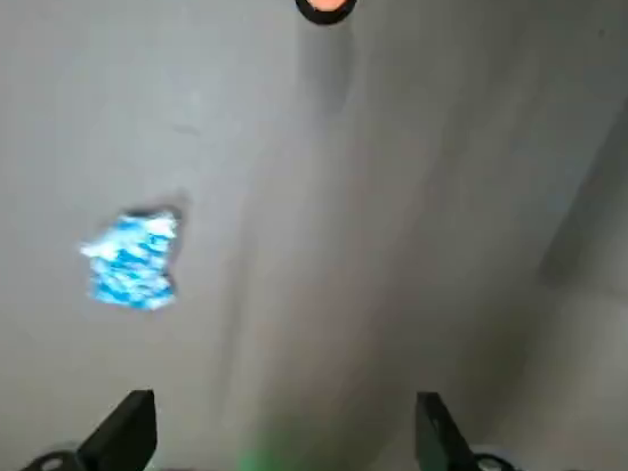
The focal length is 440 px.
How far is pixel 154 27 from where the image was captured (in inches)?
14.53

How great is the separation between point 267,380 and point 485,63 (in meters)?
0.409

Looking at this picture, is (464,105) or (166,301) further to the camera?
(166,301)

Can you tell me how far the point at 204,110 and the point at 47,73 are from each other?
13.6cm

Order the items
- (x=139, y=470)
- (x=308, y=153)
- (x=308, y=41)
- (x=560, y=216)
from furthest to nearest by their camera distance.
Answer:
(x=560, y=216), (x=308, y=153), (x=308, y=41), (x=139, y=470)

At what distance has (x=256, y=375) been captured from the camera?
52.6cm

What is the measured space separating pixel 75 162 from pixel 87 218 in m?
0.057

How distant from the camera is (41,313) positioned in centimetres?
48.5

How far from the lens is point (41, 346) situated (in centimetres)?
50.3

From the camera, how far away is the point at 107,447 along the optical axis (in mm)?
106

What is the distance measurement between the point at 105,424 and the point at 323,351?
412 millimetres

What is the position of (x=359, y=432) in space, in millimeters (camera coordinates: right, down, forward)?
(59, 259, 569)

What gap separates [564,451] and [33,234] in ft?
2.317

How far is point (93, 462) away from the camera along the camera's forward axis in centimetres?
10.3

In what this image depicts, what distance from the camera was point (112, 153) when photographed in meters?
0.412

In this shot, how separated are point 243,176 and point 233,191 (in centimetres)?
1.8

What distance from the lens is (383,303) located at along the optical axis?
0.485m

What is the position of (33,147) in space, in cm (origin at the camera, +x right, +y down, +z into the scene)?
(-25.9, -8.1, 40.8)

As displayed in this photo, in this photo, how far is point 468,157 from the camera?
41.8cm

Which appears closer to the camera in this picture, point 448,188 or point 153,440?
point 153,440

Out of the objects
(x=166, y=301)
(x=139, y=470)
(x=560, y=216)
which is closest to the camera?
(x=139, y=470)

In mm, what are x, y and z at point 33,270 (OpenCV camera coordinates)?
(-297, 37, 462)
